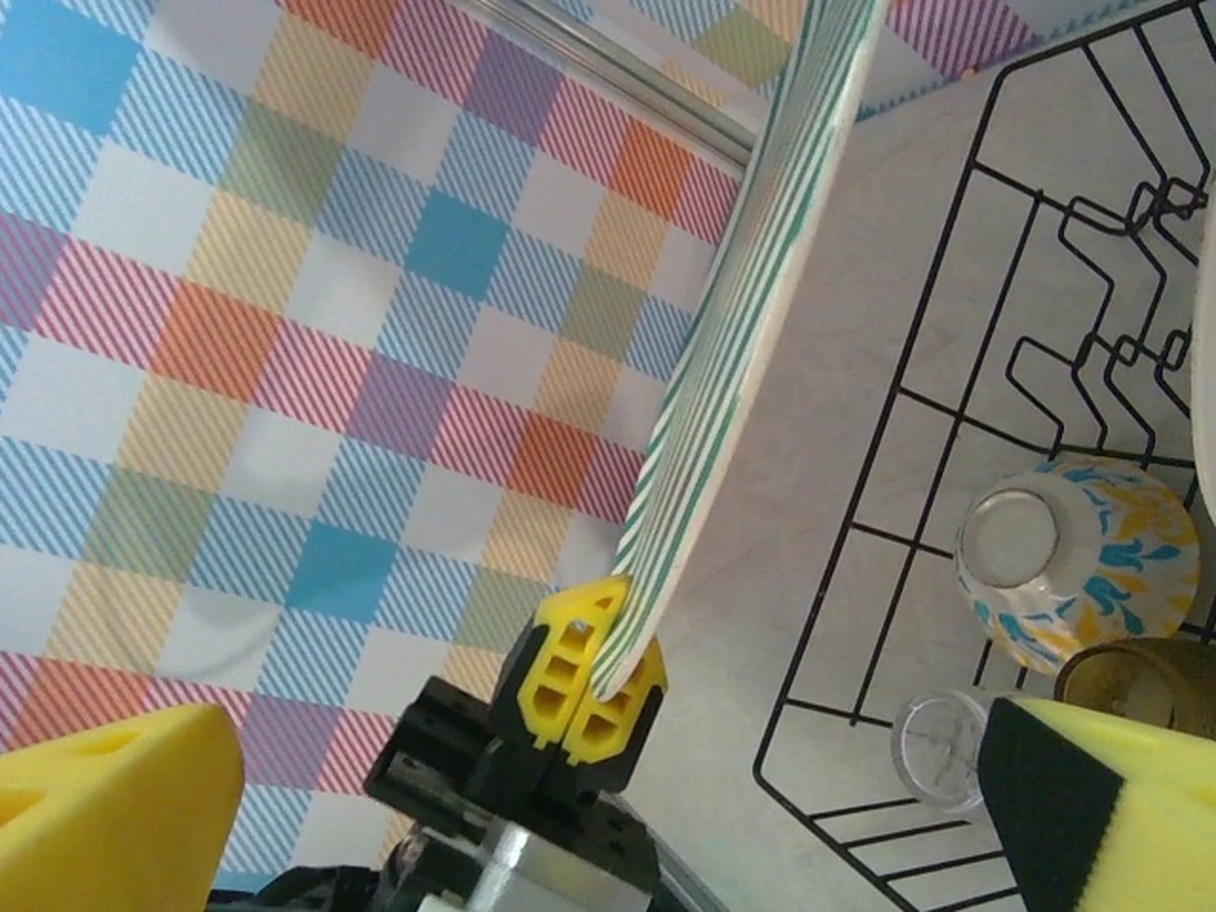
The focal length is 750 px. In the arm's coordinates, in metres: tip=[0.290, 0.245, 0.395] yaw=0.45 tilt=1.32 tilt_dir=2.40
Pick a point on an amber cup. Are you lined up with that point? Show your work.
Amber cup: pixel (1140, 675)
Where the gripper would land if it went straight down: right of the picture
Error right in the picture ≈ -0.037 m
Error up in the picture ≈ 0.082 m
Picture right, in the arm's axes = (cos(yaw), sin(yaw)) = (cos(0.45), sin(0.45)) = (0.900, 0.435)
Picture up, in the arm's axes = (-sin(yaw), cos(yaw)) = (-0.435, 0.900)
Move = error right · picture right + error up · picture up = -0.037 · (0.900, 0.435) + 0.082 · (-0.435, 0.900) = (-0.069, 0.058) m
Goal = tip + move = (0.290, 0.245) + (-0.069, 0.058) = (0.221, 0.303) m
Distance to move = √((-0.069)² + 0.058²) = 0.090 m
Lined up (within 0.02 m)? 0.090 ≥ 0.02, so no
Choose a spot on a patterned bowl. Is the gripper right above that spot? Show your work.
Patterned bowl: pixel (1064, 561)
Where the gripper would land if it went straight down: right of the picture
Error right in the picture ≈ -0.054 m
Error up in the picture ≈ 0.150 m
Picture right, in the arm's axes = (cos(yaw), sin(yaw)) = (cos(0.45), sin(0.45)) = (0.900, 0.435)
Picture up, in the arm's axes = (-sin(yaw), cos(yaw)) = (-0.435, 0.900)
Move = error right · picture right + error up · picture up = -0.054 · (0.900, 0.435) + 0.150 · (-0.435, 0.900) = (-0.114, 0.112) m
Goal = tip + move = (0.290, 0.245) + (-0.114, 0.112) = (0.176, 0.357) m
Distance to move = √((-0.114)² + 0.112²) = 0.160 m
Lined up (within 0.02 m)? 0.160 ≥ 0.02, so no
